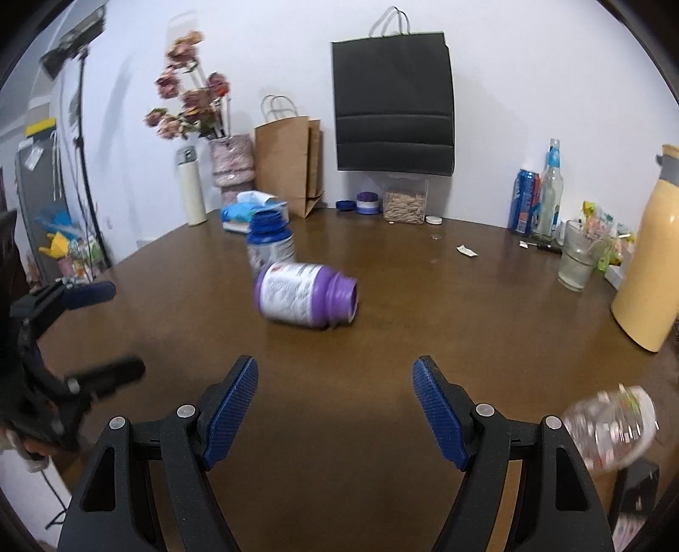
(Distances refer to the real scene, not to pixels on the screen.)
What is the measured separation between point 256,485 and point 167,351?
0.190 metres

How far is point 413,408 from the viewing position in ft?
0.623

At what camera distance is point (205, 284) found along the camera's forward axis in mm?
375

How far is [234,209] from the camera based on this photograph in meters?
0.548

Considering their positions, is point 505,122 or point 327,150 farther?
point 327,150

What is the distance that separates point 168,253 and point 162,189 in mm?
647

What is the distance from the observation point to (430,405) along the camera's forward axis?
0.088 metres

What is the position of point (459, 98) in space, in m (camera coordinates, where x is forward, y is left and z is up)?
(0.448, -0.294, 0.451)

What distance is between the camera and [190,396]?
7.87 inches

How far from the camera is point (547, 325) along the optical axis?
253 mm

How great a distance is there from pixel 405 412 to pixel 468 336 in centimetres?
12.2

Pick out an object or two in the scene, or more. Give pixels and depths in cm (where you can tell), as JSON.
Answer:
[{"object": "brown bag", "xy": [288, 161], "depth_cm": 59.9}, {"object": "blurred clear plastic bottle", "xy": [611, 429]}, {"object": "upright blue bottle", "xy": [269, 242], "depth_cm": 32.0}, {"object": "glass", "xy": [579, 254]}, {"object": "purple container", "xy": [304, 297], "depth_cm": 24.8}, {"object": "yellow thermos", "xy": [649, 263]}]

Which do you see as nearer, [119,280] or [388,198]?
[119,280]

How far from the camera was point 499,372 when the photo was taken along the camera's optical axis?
8.20 inches

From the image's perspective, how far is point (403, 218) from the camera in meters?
0.570

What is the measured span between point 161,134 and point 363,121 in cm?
54.6

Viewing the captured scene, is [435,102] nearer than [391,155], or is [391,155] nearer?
[435,102]

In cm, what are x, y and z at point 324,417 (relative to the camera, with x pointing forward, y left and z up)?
(18.9, 0.9, -10.3)
